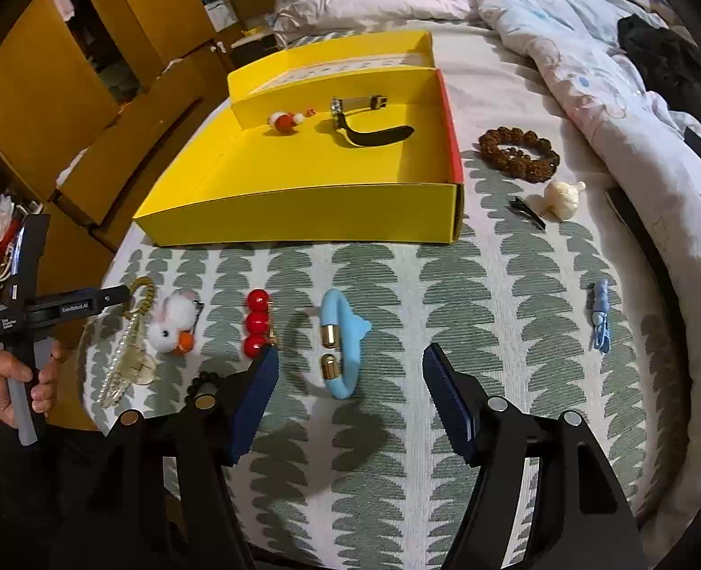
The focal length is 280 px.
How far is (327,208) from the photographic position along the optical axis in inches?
7.26

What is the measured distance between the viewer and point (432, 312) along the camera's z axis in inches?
7.09

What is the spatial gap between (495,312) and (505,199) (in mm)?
105

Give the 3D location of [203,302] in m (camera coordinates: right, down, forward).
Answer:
(-0.140, 0.018, 0.241)

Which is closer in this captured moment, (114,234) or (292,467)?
(292,467)

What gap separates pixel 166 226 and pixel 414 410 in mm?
282

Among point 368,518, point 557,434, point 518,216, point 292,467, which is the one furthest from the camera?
point 518,216

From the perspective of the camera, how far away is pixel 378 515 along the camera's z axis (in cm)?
13.2

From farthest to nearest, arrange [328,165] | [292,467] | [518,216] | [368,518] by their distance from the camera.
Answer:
[328,165]
[518,216]
[292,467]
[368,518]

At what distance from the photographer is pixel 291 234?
0.217m

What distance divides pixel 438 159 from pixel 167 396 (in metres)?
0.336

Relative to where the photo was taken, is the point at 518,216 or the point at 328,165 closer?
the point at 518,216

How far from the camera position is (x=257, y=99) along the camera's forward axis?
13.54 inches

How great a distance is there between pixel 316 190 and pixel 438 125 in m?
0.198

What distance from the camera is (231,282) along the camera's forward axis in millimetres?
242

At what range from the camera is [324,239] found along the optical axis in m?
0.214

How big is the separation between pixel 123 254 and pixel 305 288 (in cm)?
33.7

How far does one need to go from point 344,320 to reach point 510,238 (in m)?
0.138

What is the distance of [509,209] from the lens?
0.199 metres

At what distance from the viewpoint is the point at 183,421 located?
6.4cm

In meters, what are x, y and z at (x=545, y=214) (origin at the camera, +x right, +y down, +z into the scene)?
(0.165, -0.058, 0.189)

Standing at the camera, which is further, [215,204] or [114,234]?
[114,234]

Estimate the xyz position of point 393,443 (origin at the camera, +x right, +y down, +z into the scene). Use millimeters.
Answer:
(27, 97, 151)
